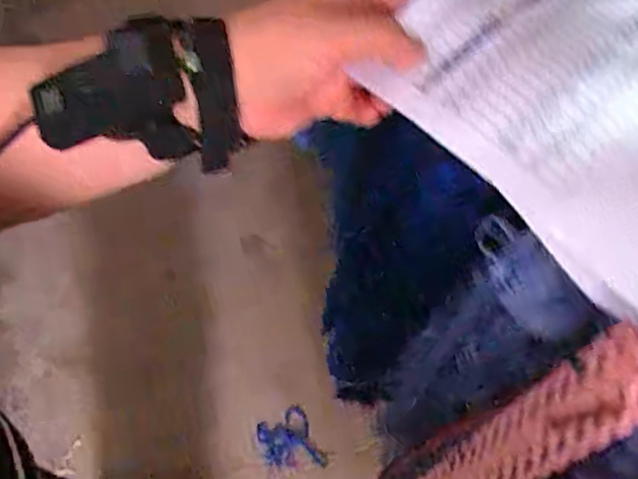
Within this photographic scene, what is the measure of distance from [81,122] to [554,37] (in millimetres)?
249

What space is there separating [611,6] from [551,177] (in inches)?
5.16

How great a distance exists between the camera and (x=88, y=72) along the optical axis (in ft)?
0.944

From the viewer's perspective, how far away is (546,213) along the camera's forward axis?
0.957 ft

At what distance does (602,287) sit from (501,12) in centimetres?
15.6

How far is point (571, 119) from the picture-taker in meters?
0.304

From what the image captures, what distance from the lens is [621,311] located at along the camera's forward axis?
0.285 meters

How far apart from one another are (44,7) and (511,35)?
241 millimetres

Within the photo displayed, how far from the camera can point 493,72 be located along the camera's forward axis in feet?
1.029

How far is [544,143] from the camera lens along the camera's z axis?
11.77 inches

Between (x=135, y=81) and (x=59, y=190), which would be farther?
(x=59, y=190)

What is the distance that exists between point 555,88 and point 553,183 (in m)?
0.053

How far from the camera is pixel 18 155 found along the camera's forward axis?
30.9 centimetres

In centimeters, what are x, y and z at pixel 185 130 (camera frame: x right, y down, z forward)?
(-7.0, -5.8, 32.6)

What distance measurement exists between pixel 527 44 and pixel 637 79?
6.0 centimetres

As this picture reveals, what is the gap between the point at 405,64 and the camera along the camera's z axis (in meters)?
0.324

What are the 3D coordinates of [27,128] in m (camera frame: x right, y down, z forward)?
(-0.136, -0.053, 0.291)

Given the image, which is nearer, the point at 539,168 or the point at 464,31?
the point at 539,168

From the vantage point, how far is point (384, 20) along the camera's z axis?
32.3 centimetres

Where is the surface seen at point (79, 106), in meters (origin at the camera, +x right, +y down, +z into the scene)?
(-0.114, -0.064, 0.295)
